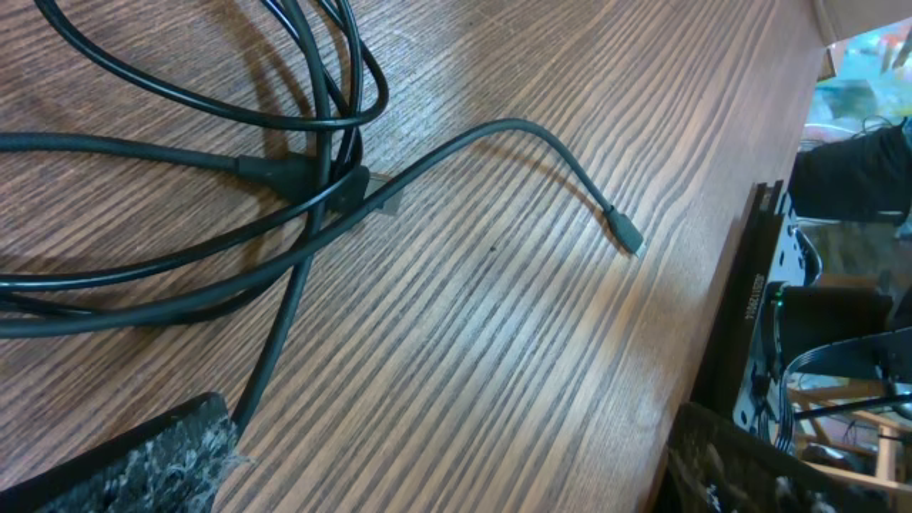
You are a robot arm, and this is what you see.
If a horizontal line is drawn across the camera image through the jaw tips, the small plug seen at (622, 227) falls above it.
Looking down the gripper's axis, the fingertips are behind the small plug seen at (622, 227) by 168 mm.
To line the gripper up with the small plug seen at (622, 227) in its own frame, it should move 92 mm to the right and 26 mm down.
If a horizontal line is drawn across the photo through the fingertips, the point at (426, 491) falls below it.
